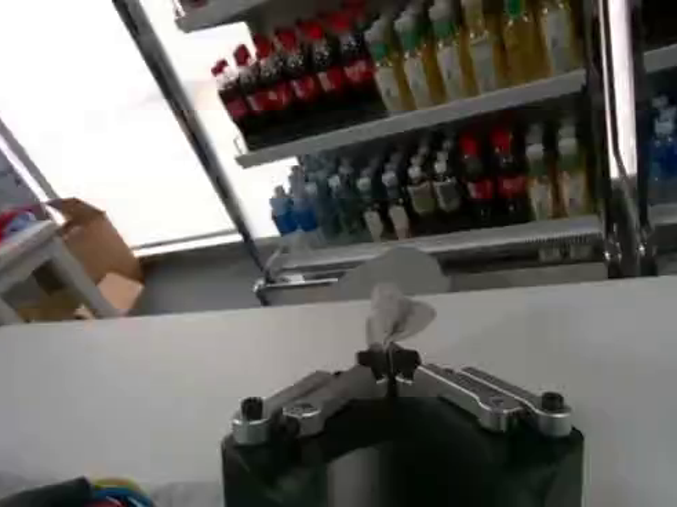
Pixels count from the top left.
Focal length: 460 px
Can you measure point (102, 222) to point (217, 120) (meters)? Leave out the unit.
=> 0.974
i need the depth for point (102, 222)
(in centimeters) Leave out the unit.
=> 254.7
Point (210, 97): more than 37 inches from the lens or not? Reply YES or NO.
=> YES
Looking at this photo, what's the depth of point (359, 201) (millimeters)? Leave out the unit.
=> 1244
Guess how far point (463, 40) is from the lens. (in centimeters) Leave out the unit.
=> 93.6
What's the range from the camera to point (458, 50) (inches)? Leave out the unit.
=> 37.1
